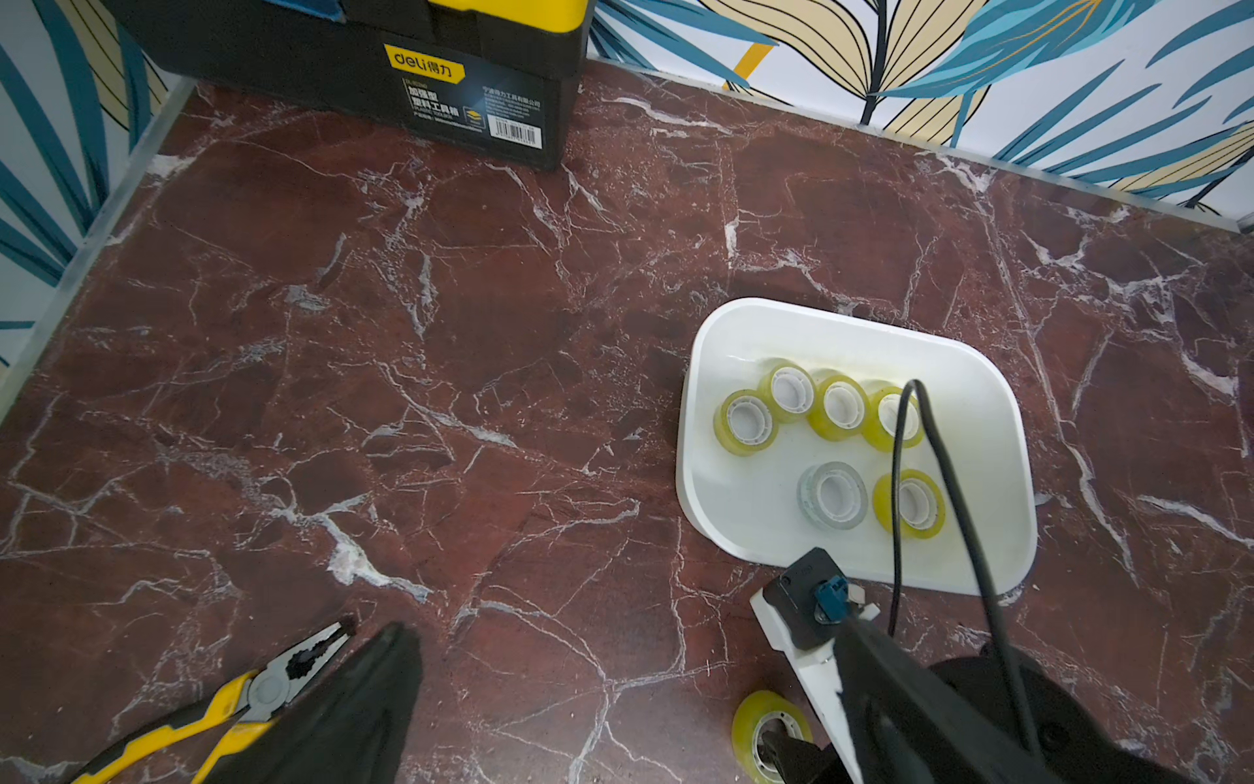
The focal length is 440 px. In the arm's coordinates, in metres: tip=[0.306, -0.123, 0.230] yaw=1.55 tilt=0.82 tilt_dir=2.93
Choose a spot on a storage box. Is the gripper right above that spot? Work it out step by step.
Storage box: pixel (745, 326)
Where the gripper would land: (561, 578)
Offset right in the picture ≈ 0.124 m
Offset up in the picture ≈ 0.163 m
Picture right, in the arm's axes = (cos(yaw), sin(yaw)) = (cos(1.55), sin(1.55)) = (0.021, 1.000)
Picture up, in the arm's axes = (-sin(yaw), cos(yaw)) = (-1.000, 0.021)
Move = offset right * picture right + offset up * picture up = 0.124 * (0.021, 1.000) + 0.163 * (-1.000, 0.021) = (-0.160, 0.127) m
New position = tip + move = (0.306, -0.123) + (-0.160, 0.127) = (0.146, 0.004) m
Length of the move = sqrt((-0.160)^2 + 0.127^2) = 0.204 m
Lined up (within 0.02 m)? 0.204 >= 0.02, so no
